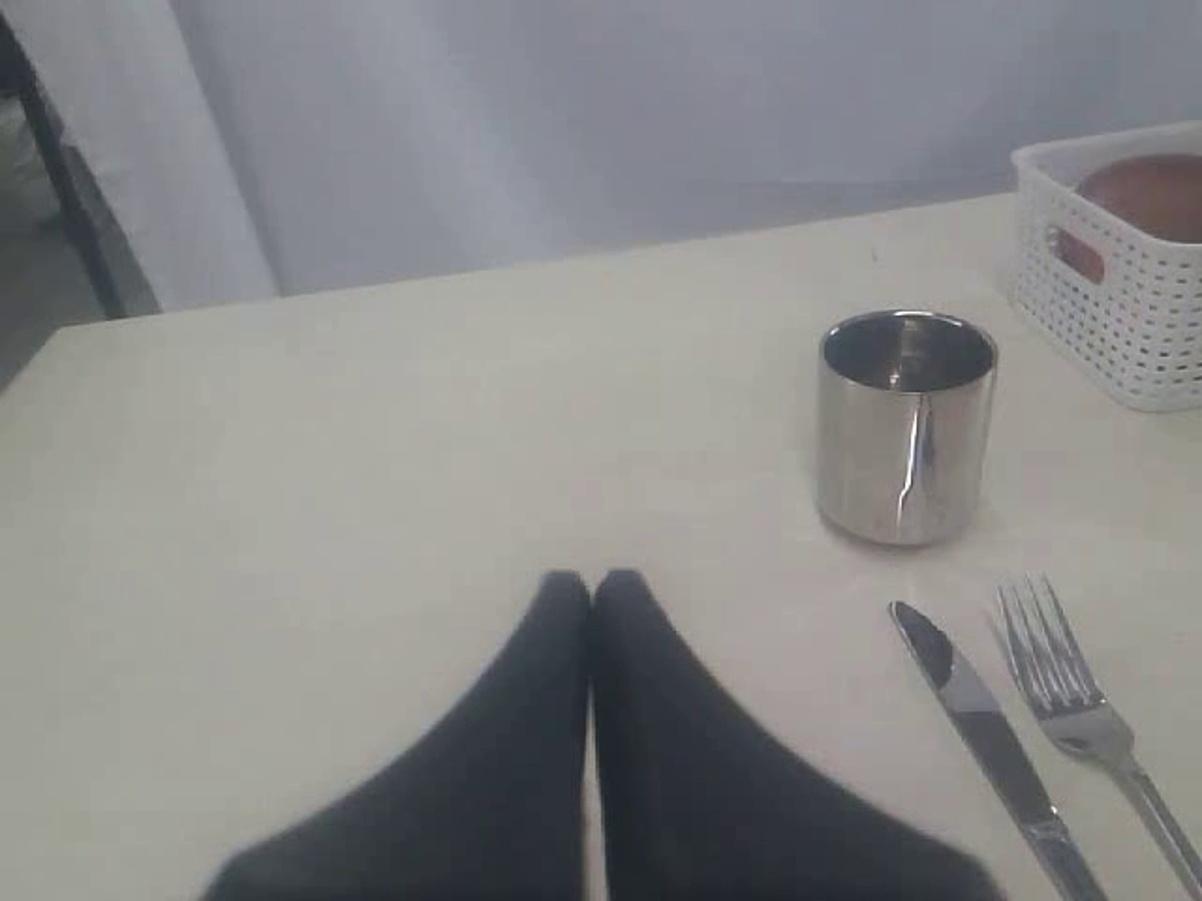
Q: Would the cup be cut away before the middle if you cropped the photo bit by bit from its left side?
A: no
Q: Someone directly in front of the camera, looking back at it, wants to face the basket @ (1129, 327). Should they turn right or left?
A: left
